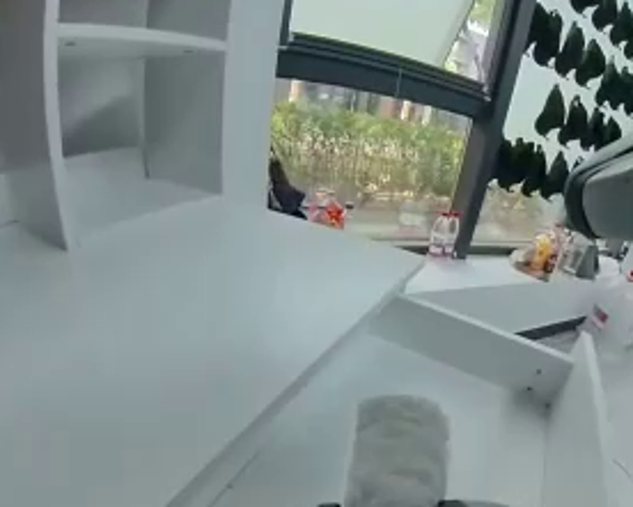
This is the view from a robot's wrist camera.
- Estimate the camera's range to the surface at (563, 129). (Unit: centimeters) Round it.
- Approx. 158cm
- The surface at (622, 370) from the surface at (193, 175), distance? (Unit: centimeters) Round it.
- Approx. 223cm
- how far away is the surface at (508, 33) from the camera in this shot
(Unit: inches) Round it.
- Approx. 49in
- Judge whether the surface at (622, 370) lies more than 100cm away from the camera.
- Yes
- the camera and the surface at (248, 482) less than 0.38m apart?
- Yes
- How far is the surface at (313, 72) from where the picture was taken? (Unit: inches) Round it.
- Approx. 43in
